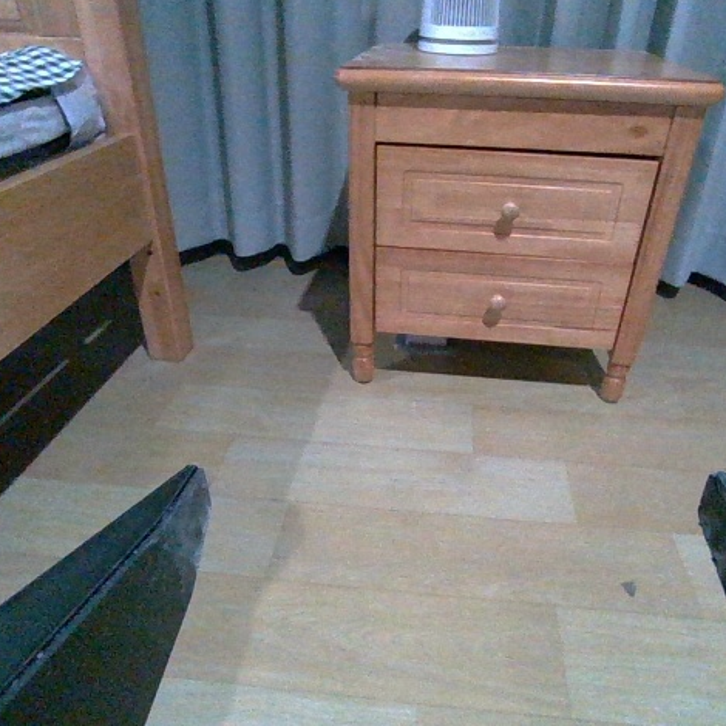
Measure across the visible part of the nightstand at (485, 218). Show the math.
Physical span ≈ 43.7 cm
Endpoints: (349, 211), (672, 229)
Span in pixels = √((672 - 349)² + (229 - 211)²) = 324 px
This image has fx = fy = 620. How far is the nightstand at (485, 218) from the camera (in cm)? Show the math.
Depth = focal length · physical span / span in pixels = 620 · 43.7 / 324 = 83.6 cm
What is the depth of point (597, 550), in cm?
73.1
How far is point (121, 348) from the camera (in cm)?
108.0
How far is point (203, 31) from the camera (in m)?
1.09
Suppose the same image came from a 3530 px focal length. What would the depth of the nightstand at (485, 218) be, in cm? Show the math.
Depth = focal length · physical span / span in pixels = 3530 · 43.7 / 324 = 476.1 cm
